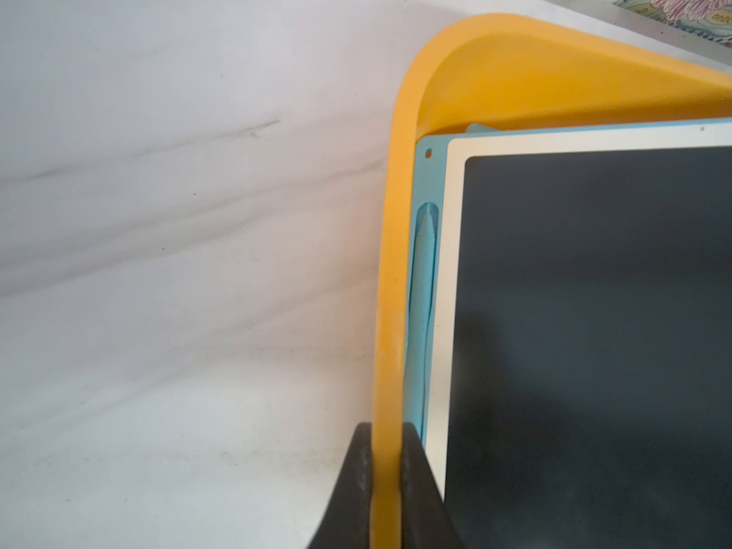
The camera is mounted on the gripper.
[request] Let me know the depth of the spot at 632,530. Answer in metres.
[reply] About 0.106 metres
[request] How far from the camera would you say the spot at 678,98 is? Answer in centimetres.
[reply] About 11.8 centimetres
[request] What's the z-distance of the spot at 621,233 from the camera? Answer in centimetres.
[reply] About 11.4 centimetres
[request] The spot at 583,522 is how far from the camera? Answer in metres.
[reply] About 0.110 metres
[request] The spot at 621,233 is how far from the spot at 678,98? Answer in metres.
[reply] About 0.062 metres
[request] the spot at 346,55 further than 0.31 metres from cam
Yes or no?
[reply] No
